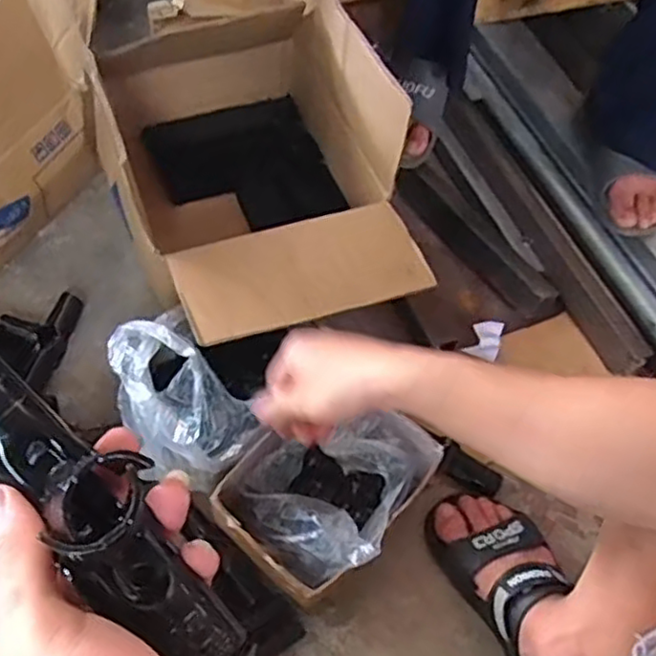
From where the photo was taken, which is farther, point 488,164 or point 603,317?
point 488,164

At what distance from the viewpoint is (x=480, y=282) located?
2.994ft

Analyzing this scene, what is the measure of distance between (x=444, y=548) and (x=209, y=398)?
287 millimetres

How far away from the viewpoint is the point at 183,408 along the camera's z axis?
648 millimetres

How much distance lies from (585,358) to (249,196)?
48.6cm

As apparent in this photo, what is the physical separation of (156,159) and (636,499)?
0.75 metres

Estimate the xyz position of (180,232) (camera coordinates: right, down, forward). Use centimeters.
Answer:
(-20.2, -12.9, 90.1)

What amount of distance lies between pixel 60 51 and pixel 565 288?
0.72 metres

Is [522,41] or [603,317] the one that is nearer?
[603,317]

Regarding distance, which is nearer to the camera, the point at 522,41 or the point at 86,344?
the point at 86,344

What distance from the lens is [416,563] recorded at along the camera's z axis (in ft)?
2.34

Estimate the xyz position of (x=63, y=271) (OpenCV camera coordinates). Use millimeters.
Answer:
(-353, -76, 867)

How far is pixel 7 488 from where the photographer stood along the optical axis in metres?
0.22

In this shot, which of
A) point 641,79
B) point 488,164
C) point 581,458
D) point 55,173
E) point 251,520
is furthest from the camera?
point 488,164

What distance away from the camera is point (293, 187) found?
3.055ft

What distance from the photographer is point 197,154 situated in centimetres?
93.5

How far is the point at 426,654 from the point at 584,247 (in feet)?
1.80

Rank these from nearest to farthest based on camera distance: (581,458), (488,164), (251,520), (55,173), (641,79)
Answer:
(581,458)
(251,520)
(641,79)
(55,173)
(488,164)

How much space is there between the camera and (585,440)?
398 mm

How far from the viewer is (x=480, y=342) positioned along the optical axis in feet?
2.79

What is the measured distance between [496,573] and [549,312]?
36.3 cm

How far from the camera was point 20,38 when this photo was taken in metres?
0.77

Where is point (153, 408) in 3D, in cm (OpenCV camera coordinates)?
(-17.6, 8.2, 65.4)
